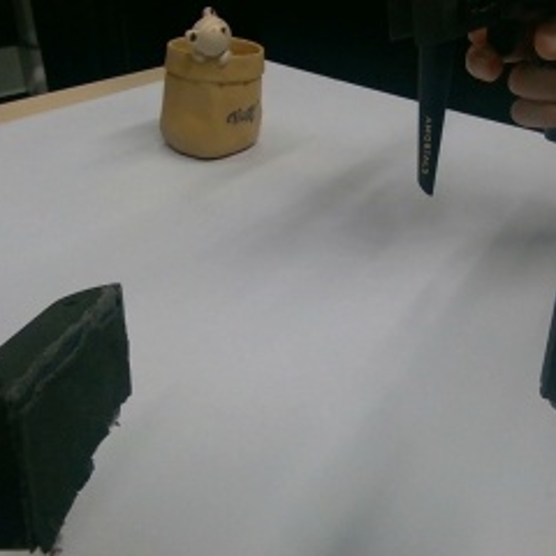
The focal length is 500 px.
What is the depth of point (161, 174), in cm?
37.3
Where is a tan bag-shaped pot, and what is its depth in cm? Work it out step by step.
Location: (211, 93)
Edges: (166, 95), (261, 99)
Span in the image = √((261 − 166)² + (99 − 95)²) = 95 px
True span ≈ 7.4 cm
Distance = focal length × true span / span in the image = 500 × 7.4 / 95 = 38.9 cm
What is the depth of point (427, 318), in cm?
27.2
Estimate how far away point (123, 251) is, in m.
0.293
